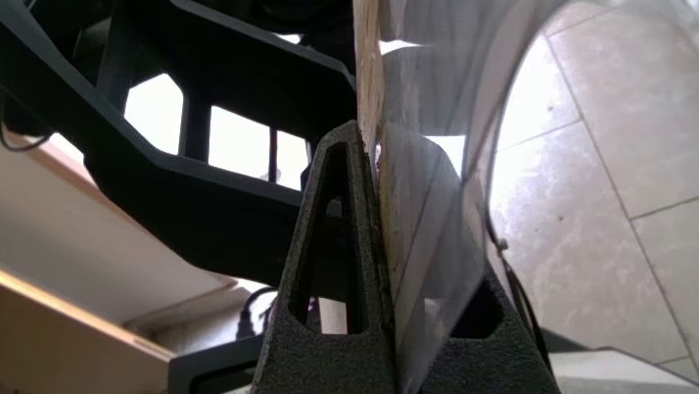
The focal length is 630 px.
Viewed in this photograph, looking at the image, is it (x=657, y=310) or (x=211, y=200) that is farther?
(x=657, y=310)

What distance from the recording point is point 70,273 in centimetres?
142.6

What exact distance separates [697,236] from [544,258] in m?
0.300

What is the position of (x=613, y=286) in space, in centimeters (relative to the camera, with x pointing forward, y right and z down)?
(133.7, 53.7, 18.0)

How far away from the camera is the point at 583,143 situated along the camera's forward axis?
1525 mm

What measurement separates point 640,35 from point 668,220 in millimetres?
511

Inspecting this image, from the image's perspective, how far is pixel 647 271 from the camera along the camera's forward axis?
1.322m

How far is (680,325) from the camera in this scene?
124.7 centimetres

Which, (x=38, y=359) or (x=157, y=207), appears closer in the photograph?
(x=157, y=207)

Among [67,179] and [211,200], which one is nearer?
[211,200]

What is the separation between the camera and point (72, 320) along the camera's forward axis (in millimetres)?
1358

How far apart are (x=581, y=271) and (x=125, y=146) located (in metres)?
1.339

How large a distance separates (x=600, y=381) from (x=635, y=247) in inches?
18.05

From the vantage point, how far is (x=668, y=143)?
4.679 ft

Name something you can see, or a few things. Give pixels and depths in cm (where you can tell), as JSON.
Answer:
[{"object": "tiled floor", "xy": [667, 201], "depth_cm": 136.8}, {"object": "card", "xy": [432, 6]}]

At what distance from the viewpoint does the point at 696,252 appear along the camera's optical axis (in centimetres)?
129.3

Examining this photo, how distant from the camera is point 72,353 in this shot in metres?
1.446

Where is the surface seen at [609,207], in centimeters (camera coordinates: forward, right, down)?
(142.1, 56.6, 1.9)
